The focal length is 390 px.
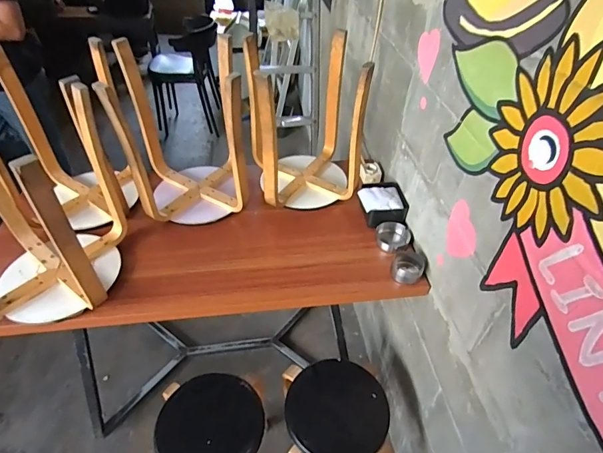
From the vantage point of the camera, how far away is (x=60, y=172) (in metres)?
1.286

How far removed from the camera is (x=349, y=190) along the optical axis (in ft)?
3.988

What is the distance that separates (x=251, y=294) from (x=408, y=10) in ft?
2.953

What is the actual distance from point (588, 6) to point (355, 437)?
1.027 metres

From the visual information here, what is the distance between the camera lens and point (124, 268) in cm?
104.0

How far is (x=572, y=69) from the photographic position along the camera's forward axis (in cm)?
56.2

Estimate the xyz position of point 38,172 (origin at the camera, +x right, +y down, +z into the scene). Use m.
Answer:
(-0.453, -0.093, 0.675)

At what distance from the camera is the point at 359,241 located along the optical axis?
1162 millimetres

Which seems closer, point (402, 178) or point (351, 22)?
point (402, 178)

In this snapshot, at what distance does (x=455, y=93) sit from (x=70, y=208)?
1.095m

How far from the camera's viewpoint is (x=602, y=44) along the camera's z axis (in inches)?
20.38

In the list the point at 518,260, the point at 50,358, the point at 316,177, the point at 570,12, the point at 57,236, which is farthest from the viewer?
the point at 50,358

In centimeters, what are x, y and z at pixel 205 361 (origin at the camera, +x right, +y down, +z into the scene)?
(-40.1, 56.1, 162.9)

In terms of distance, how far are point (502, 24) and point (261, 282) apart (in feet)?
2.517

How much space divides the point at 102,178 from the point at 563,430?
1.098 metres

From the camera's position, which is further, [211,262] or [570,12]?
[211,262]

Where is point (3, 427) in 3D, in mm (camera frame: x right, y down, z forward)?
(-1091, 735, 1433)

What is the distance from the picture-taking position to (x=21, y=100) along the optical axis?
1136 millimetres

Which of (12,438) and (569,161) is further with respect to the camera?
(12,438)

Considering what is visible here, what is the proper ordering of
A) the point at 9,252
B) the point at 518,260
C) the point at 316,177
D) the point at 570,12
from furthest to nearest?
the point at 316,177 → the point at 9,252 → the point at 518,260 → the point at 570,12

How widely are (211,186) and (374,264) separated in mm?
587

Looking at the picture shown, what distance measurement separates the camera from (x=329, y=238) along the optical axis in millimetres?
1168

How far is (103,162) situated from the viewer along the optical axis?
0.969 m
